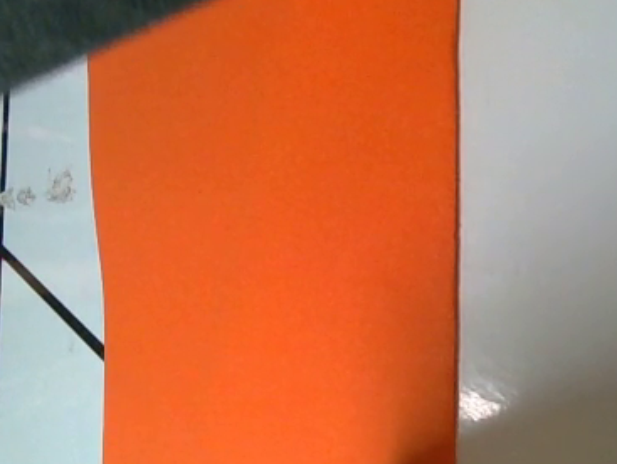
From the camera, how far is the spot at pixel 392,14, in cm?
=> 8.8 cm
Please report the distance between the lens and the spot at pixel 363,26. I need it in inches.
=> 3.6 in
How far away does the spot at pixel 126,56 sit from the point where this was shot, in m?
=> 0.138 m
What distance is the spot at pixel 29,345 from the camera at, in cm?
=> 18.7 cm
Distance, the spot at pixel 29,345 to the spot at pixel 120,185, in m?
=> 0.071 m
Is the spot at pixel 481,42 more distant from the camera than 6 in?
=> No
